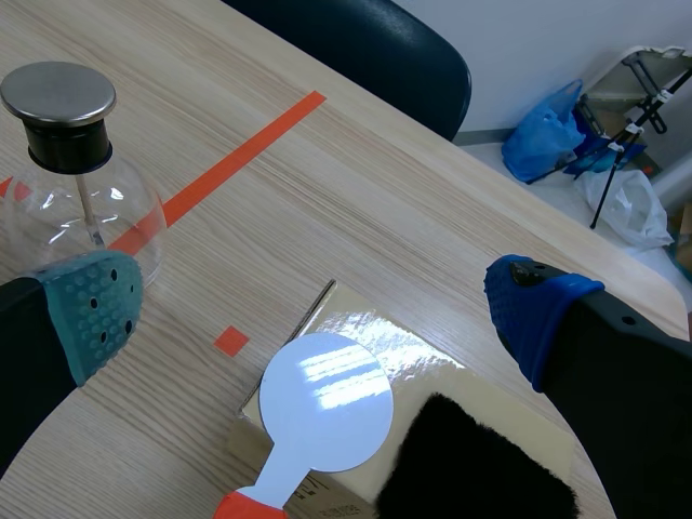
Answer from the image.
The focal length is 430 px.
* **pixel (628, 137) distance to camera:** 161.2 centimeters
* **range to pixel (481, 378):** 24.8 centimeters
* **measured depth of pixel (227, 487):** 26.9 centimeters
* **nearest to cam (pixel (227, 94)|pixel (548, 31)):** pixel (227, 94)
